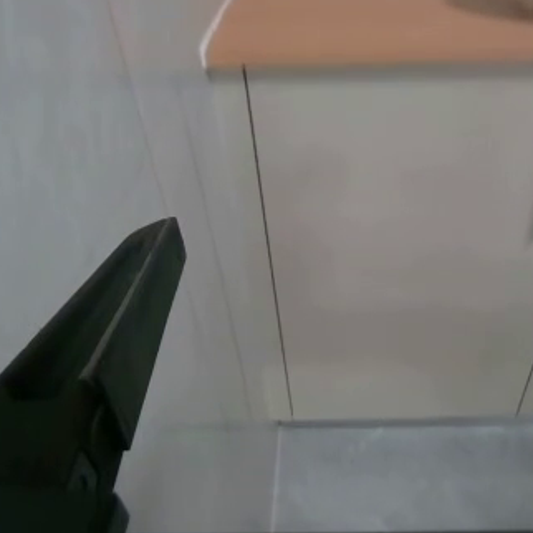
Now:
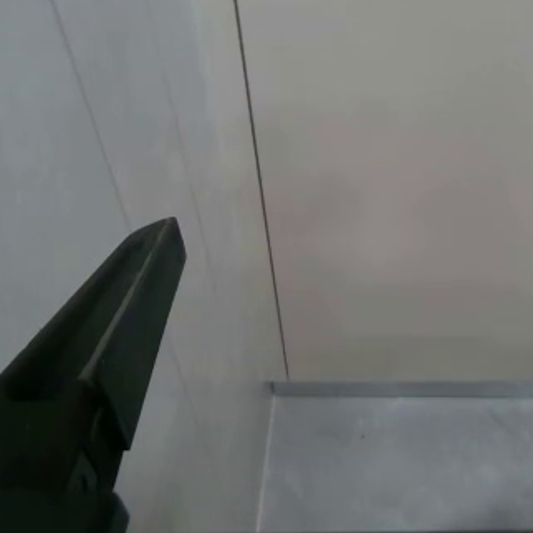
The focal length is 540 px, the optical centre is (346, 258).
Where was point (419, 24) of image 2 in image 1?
[380, 202]
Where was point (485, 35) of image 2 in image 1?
[425, 207]
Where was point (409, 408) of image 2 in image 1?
[389, 436]
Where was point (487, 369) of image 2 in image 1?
[446, 409]
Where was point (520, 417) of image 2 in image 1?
[477, 441]
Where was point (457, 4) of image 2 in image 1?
[404, 191]
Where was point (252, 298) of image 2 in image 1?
[266, 366]
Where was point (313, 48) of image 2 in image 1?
[309, 217]
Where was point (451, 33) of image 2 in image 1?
[401, 207]
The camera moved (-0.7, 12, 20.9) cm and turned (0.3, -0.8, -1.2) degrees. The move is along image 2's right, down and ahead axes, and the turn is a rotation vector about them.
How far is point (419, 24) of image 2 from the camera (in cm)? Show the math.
Match in image 1: (380, 202)
Lens distortion: small
With the camera's turn undone = (380, 202) rotated by (-0.3, 0.8, 1.2) degrees = (389, 206)
Disparity in y = 206 − 24 = 182 px
Pixels from centre = 206 − 258 = -52 px
Depth = (focal length × move down − pixels from centre × move ahead) ÷ disparity = (540 × 12 − (-52) × 20.9) ÷ 182 = (6480 − (-1086.8)) ÷ 182 = 7566.8 ÷ 182 = 41.6 cm
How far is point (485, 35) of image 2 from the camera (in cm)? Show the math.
Match in image 1: (425, 207)
Lens distortion: small
With the camera's turn undone = (425, 207) rotated by (-0.3, 0.8, 1.2) degrees = (434, 211)
Disparity in y = 211 − 35 = 176 px
Pixels from centre = 211 − 258 = -47 px
Depth = (focal length × move down − pixels from centre × move ahead) ÷ disparity = (540 × 12 − (-47) × 20.9) ÷ 176 = (6480 − (-982.3)) ÷ 176 = 7462.3 ÷ 176 = 42.4 cm
